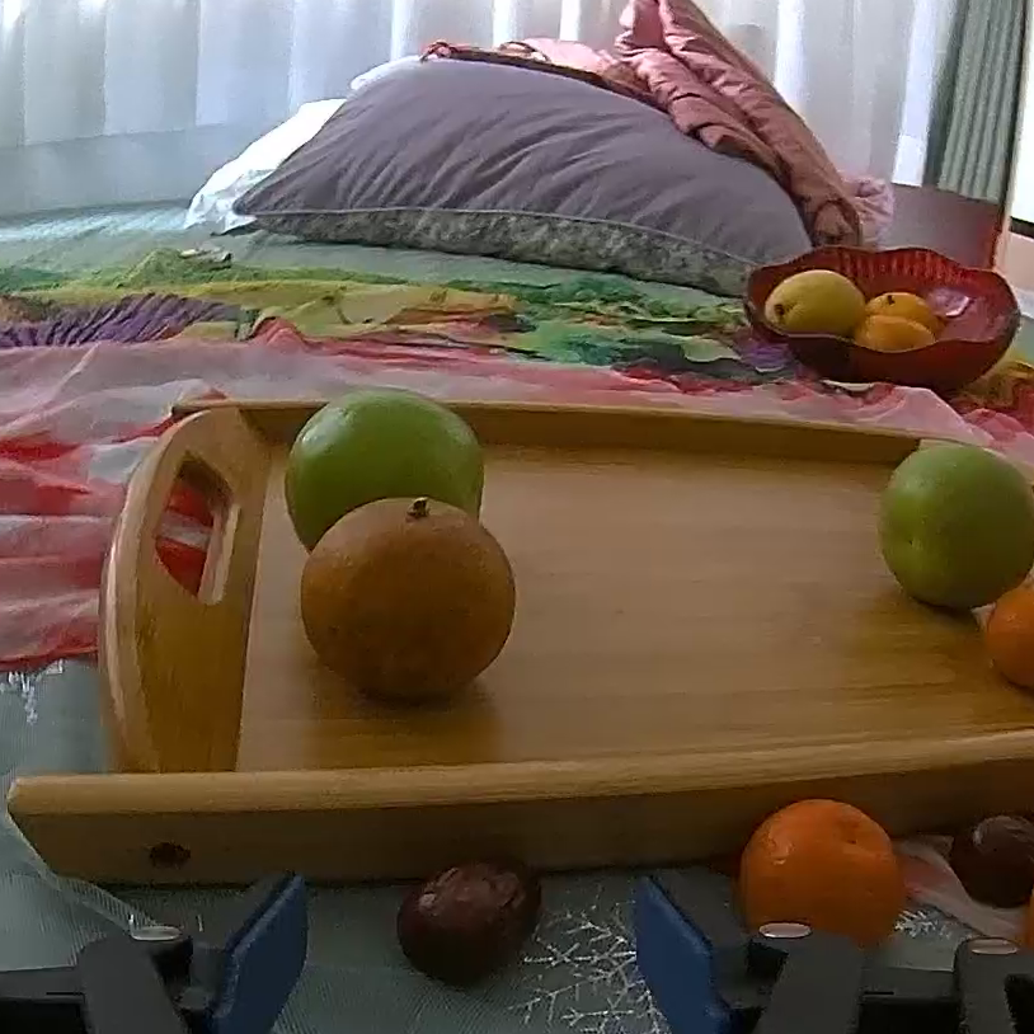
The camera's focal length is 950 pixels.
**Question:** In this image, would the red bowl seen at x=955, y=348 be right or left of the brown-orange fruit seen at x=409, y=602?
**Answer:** right

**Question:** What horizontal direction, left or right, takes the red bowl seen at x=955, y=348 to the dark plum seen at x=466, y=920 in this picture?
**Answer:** left

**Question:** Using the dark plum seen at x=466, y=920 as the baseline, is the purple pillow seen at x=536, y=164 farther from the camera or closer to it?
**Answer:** farther

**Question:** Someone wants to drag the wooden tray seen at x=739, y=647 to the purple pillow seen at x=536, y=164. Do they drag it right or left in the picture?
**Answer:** left

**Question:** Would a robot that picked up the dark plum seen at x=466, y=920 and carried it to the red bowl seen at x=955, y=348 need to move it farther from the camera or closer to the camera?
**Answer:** farther

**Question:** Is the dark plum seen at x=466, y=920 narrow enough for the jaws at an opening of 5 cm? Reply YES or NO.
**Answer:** YES.

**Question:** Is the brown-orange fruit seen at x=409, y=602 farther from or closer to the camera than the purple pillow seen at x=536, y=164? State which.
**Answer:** closer

